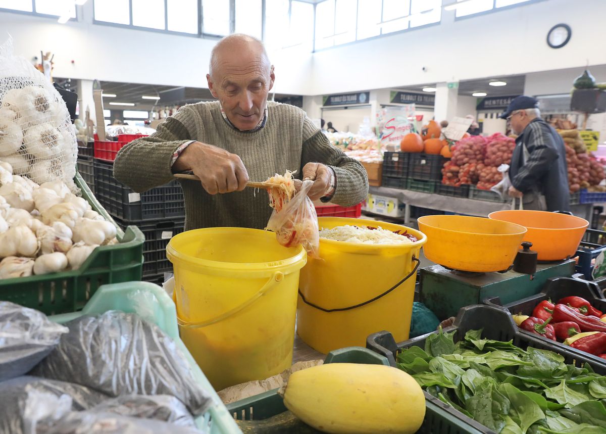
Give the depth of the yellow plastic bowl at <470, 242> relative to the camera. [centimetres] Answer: 145.2 cm, roughly.
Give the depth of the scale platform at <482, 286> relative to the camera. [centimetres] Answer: 144.0 cm, roughly.
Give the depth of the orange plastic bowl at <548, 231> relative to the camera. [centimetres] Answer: 168.6 cm, roughly.
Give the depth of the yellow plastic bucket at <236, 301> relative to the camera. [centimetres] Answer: 108.5 cm, roughly.
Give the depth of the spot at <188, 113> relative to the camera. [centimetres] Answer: 161.9 cm, roughly.
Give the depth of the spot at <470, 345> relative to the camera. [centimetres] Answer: 133.5 cm, roughly.
